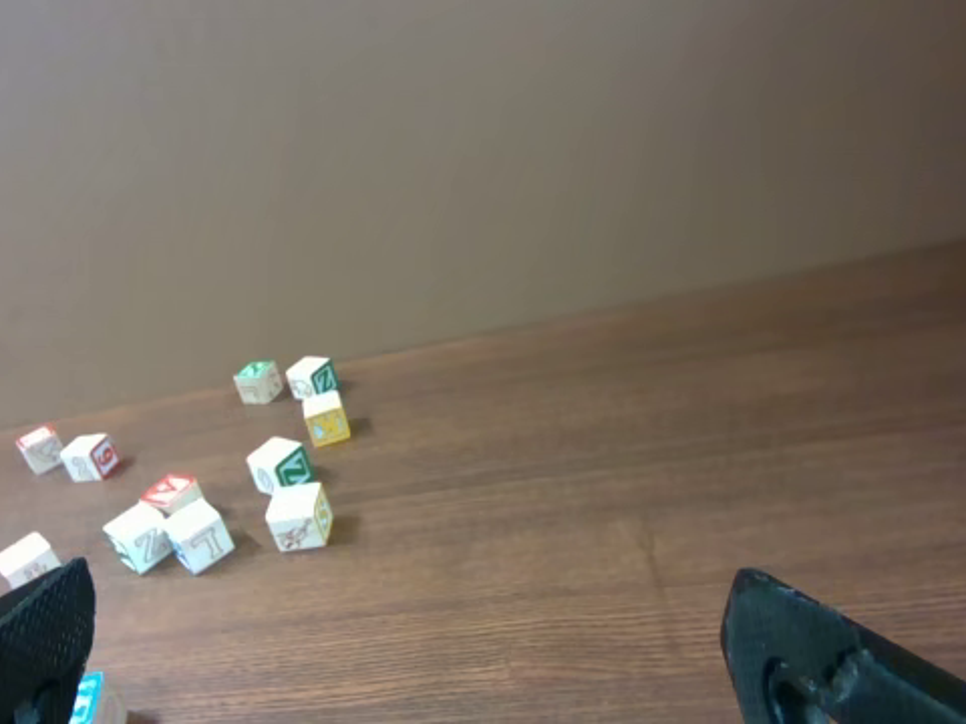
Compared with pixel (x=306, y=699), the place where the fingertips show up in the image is higher.
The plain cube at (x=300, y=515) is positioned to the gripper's left.
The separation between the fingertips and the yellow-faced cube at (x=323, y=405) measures 425 millimeters.
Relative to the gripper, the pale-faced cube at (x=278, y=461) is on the left.
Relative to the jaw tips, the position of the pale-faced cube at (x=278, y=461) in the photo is higher.
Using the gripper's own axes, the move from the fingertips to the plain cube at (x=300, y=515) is 65 millimeters left, 173 millimeters down and 242 millimeters forward.
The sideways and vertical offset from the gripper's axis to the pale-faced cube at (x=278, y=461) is 90 millimeters left and 176 millimeters down.
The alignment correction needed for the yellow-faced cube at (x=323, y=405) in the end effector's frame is 70 millimeters left and 174 millimeters down.
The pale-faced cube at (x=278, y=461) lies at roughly 445 millimeters from the camera.
